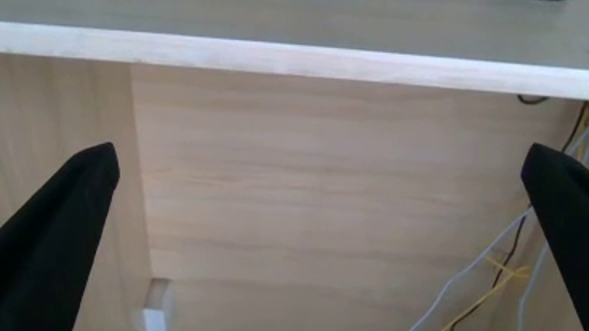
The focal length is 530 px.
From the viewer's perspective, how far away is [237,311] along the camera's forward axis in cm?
113.2

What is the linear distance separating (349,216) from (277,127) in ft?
0.767

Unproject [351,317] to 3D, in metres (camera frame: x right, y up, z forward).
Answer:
(0.121, -0.337, 1.142)

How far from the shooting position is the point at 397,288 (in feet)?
3.563

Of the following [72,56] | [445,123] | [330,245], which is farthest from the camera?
[330,245]

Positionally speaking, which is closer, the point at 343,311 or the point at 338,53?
the point at 338,53

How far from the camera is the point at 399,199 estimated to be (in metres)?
0.948

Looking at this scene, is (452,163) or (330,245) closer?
(452,163)

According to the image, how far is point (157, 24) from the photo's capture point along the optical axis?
11.61 inches

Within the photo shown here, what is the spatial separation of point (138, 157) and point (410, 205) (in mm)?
494

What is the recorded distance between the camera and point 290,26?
1.024 feet

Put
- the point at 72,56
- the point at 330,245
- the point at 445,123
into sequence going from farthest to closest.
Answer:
the point at 330,245
the point at 445,123
the point at 72,56

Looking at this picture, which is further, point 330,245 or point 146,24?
point 330,245

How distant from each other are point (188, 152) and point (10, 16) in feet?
1.999

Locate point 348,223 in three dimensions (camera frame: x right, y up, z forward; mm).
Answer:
(97, -110, 982)

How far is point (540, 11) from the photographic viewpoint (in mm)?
384

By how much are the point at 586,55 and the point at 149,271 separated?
2.985ft

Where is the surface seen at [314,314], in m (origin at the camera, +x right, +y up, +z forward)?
(0.040, -0.329, 1.136)

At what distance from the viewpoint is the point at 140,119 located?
0.855m

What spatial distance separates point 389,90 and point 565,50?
51.0 centimetres

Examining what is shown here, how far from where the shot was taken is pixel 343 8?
34.9 cm

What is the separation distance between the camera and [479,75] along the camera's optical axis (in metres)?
0.298
